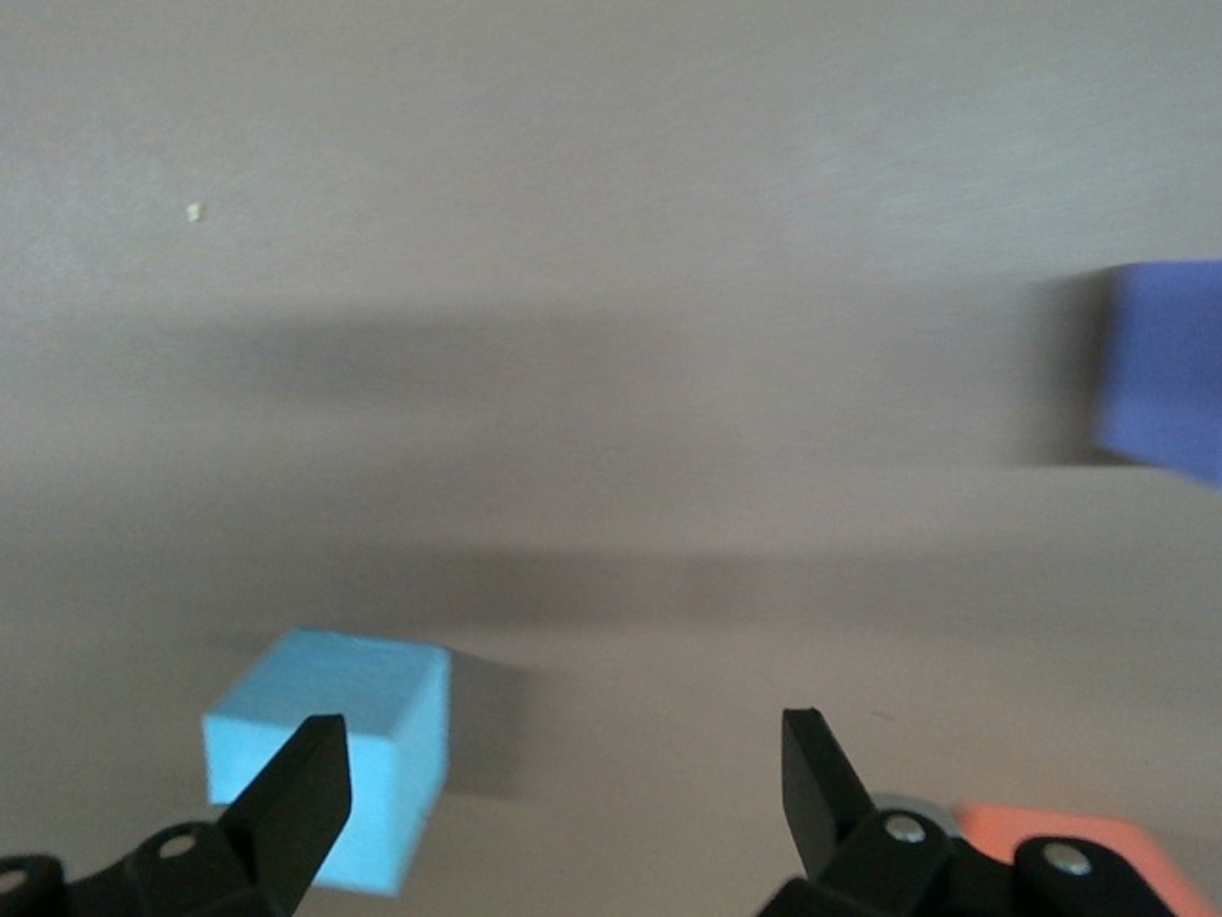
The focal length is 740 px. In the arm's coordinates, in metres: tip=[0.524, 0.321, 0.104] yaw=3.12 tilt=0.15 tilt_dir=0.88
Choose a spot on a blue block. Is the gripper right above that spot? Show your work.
Blue block: at (1159, 405)
Where the gripper would land: (609, 560)
Offset right in the image ~ 0.163 m
Offset up in the image ~ 0.061 m
Image right, in the arm's axes = (cos(yaw), sin(yaw)) = (cos(3.12), sin(3.12)) = (-1.000, 0.022)
Image up, in the arm's axes = (-sin(yaw), cos(yaw)) = (-0.022, -1.000)
Move = offset right * image right + offset up * image up = 0.163 * (-1.000, 0.022) + 0.061 * (-0.022, -1.000) = (-0.164, -0.057) m
Goal = tip + move = (0.524, 0.321) + (-0.164, -0.057) = (0.360, 0.264) m
Distance to move = sqrt((-0.164)**2 + (-0.057)**2) = 0.174 m
Lined up (within 0.02 m)? 0.174 >= 0.02, so no
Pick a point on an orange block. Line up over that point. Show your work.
Orange block: at (995, 830)
Where the gripper would land: (609, 560)
Offset right in the image ~ 0.146 m
Offset up in the image ~ -0.108 m
Image right, in the arm's axes = (cos(yaw), sin(yaw)) = (cos(3.12), sin(3.12)) = (-1.000, 0.022)
Image up, in the arm's axes = (-sin(yaw), cos(yaw)) = (-0.022, -1.000)
Move = offset right * image right + offset up * image up = 0.146 * (-1.000, 0.022) + (-0.108) * (-0.022, -1.000) = (-0.144, 0.111) m
Goal = tip + move = (0.524, 0.321) + (-0.144, 0.111) = (0.380, 0.432) m
Distance to move = sqrt((-0.144)**2 + 0.111**2) = 0.182 m
Lined up before the move (within 0.02 m)? 0.182 >= 0.02, so no
